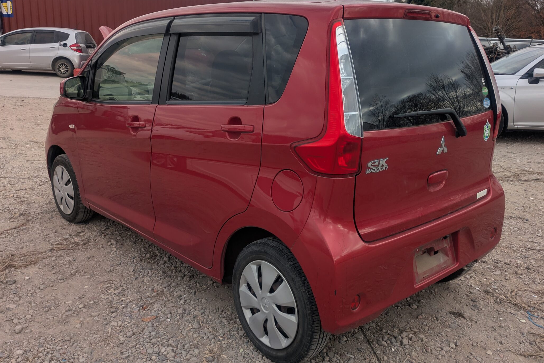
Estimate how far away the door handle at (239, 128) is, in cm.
203.2
